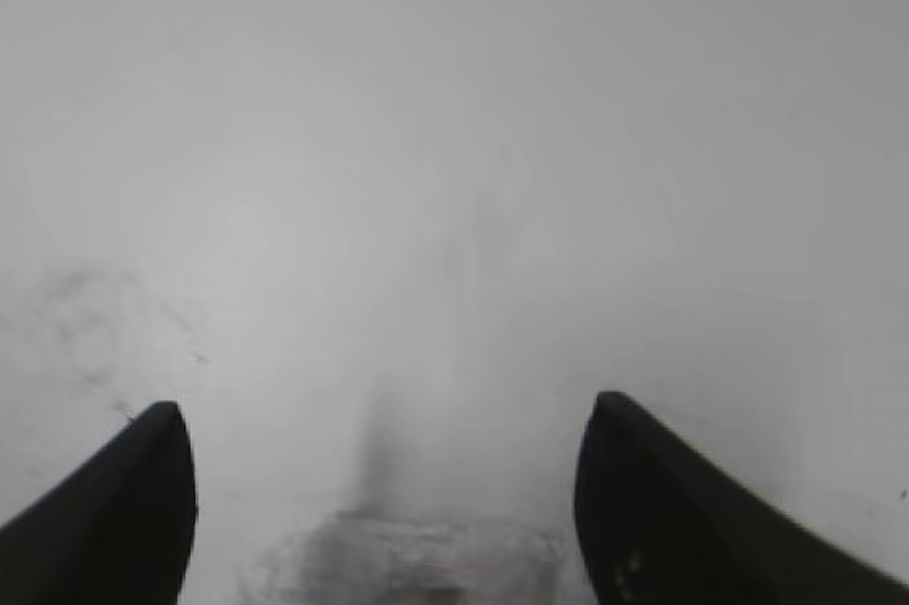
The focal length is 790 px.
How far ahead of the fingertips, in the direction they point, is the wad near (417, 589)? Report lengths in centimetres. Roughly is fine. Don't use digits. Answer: Five centimetres
